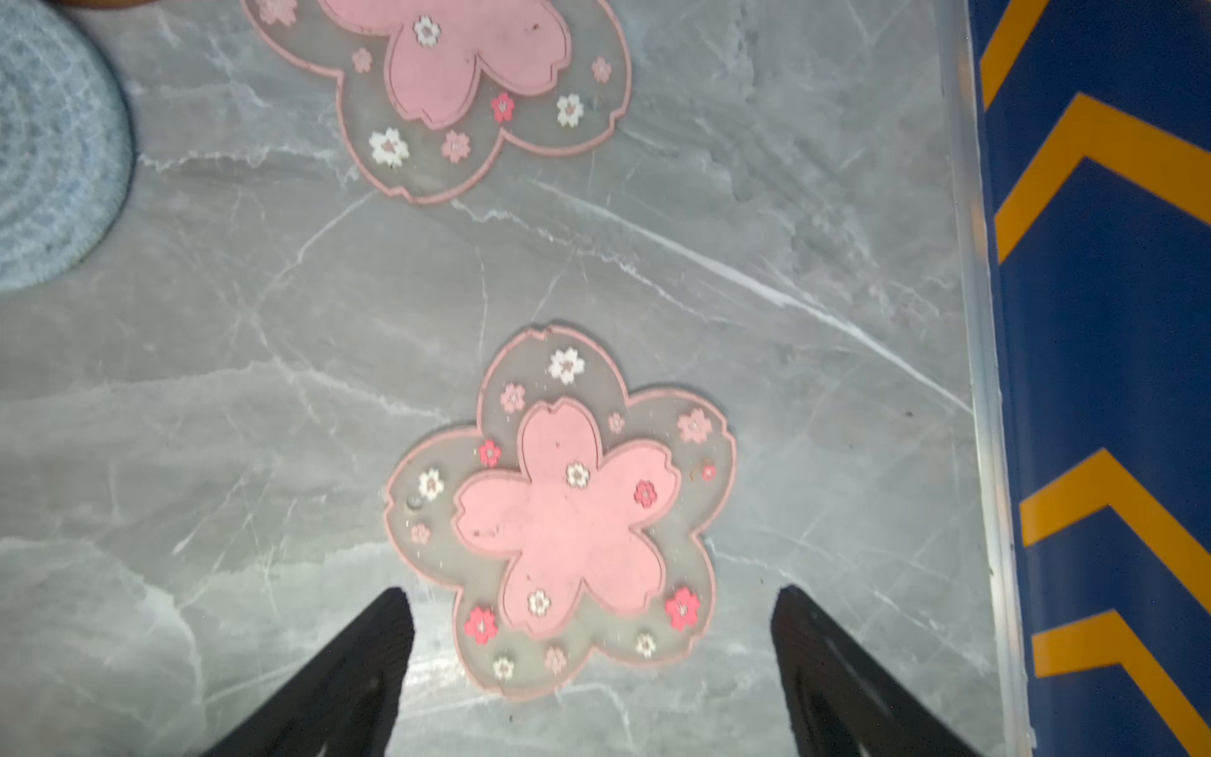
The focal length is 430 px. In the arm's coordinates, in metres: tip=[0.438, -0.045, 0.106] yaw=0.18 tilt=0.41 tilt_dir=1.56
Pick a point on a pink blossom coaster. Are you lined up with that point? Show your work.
Pink blossom coaster: pixel (552, 508)
Where the gripper would land: (569, 474)
Offset right in the picture ≈ -0.007 m
Offset up in the picture ≈ -0.014 m
Picture right, in the arm's axes = (cos(yaw), sin(yaw)) = (cos(0.18), sin(0.18)) = (0.984, 0.179)
Picture up, in the arm's axes = (-sin(yaw), cos(yaw)) = (-0.179, 0.984)
Move = offset right × picture right + offset up × picture up = -0.007 × (0.984, 0.179) + (-0.014) × (-0.179, 0.984) = (-0.004, -0.015) m
New position = tip + move = (0.438, -0.045) + (-0.004, -0.015) = (0.434, -0.060) m
Distance to move = √((-0.004)² + (-0.015)²) = 0.016 m
Lined up (within 0.02 m)? 0.016 < 0.02, so yes
